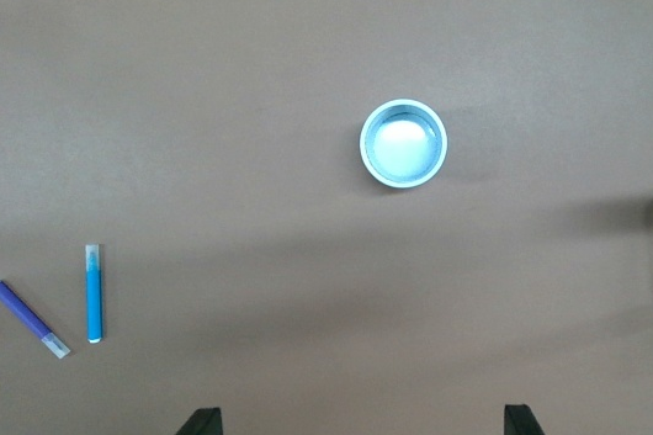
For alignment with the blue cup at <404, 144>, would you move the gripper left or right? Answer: right
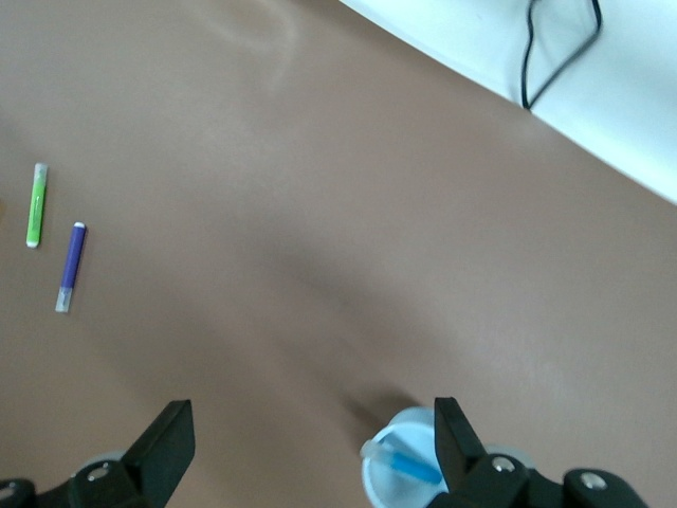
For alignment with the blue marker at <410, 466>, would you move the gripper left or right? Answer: right
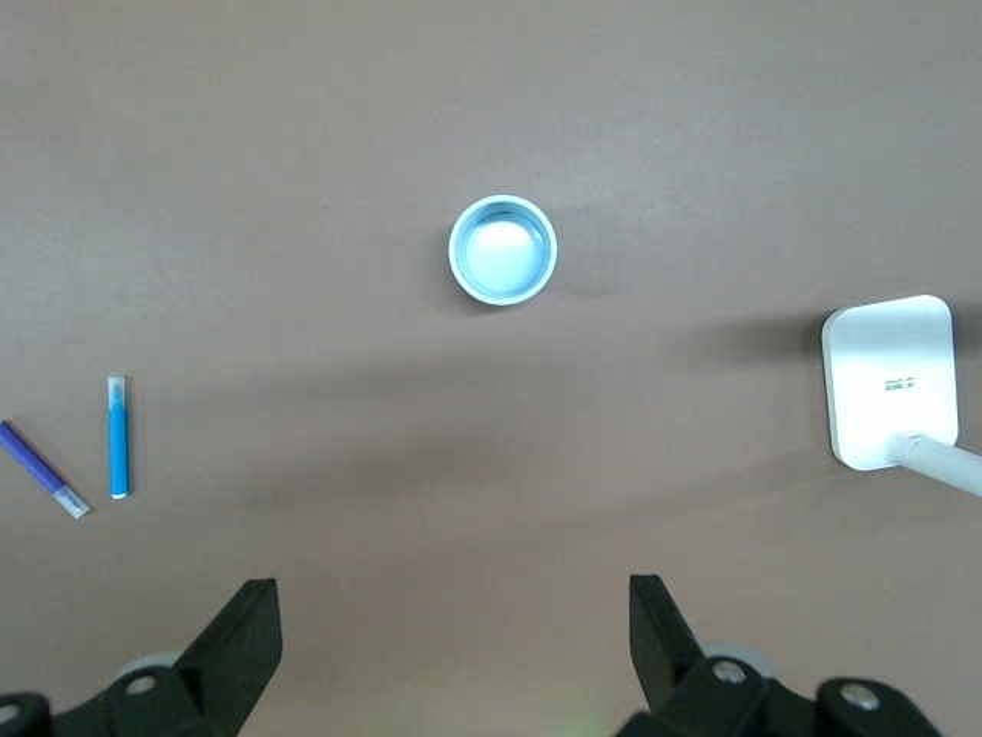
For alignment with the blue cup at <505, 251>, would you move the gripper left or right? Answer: right
